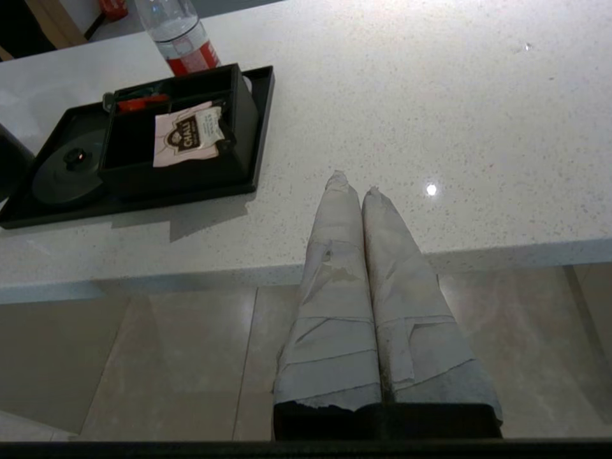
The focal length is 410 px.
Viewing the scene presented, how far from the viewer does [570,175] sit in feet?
1.25

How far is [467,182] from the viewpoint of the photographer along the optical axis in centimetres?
40.5

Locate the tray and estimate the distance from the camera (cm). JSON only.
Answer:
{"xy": [131, 204], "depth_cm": 49.7}

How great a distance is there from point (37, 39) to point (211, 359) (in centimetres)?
154.9

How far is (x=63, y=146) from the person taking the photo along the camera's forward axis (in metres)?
0.60

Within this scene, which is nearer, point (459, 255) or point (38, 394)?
point (459, 255)

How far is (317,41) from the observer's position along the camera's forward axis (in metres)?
0.64

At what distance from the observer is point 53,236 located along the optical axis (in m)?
0.51

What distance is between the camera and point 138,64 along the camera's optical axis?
737 mm

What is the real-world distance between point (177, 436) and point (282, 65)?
3.727ft

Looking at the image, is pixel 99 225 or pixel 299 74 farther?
pixel 299 74

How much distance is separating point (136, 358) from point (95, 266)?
1127 mm

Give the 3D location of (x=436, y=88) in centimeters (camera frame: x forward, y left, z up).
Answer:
(50.3, -16.2, 17.6)

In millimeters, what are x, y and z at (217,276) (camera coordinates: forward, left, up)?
(429, 93, -50)

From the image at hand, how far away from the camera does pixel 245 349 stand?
1.35m

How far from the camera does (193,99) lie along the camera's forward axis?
472mm

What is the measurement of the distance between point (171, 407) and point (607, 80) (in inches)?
54.40

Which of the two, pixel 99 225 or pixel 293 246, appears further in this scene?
pixel 99 225
